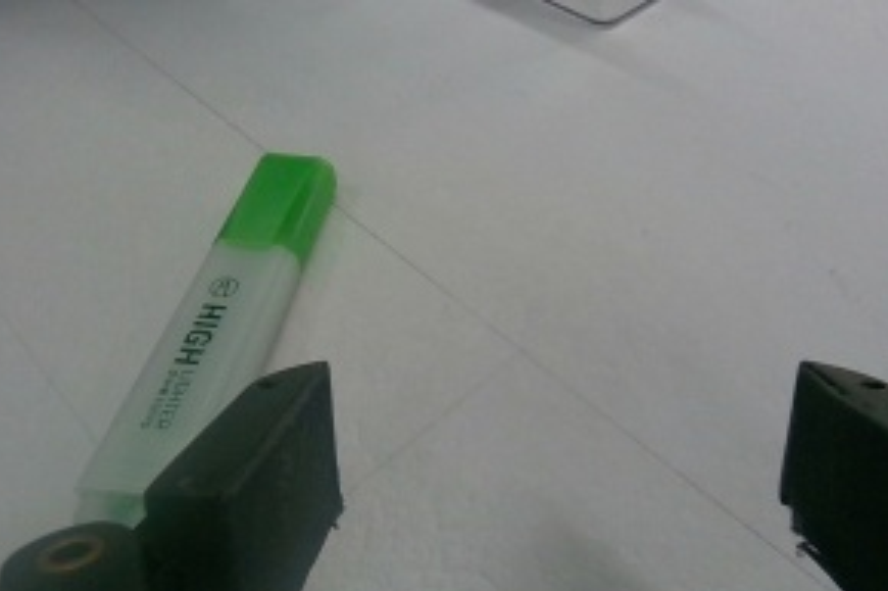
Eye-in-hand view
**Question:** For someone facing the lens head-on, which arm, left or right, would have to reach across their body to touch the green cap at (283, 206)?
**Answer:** left

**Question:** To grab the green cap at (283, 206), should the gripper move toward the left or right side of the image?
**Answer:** left

